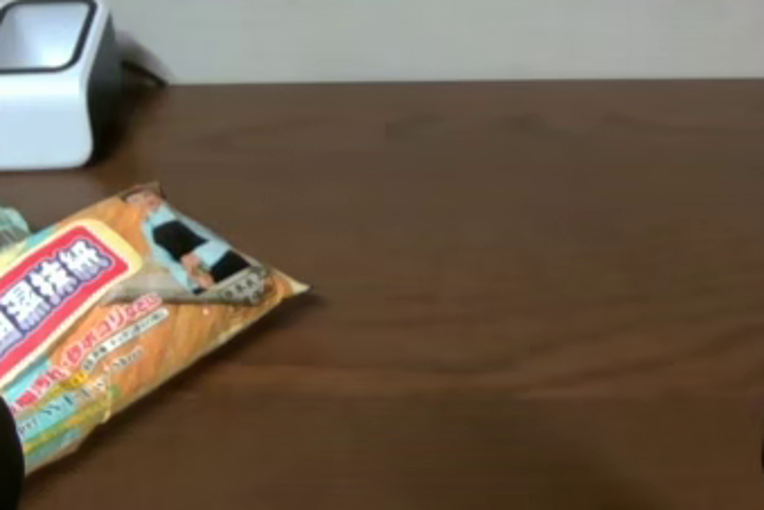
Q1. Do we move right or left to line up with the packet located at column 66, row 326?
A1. Hmm, left.

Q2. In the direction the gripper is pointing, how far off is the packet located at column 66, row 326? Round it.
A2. 0.18 m more.

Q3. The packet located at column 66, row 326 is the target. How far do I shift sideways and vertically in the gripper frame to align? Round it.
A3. It's 0.13 m left and 0.10 m down in the gripper's frame.

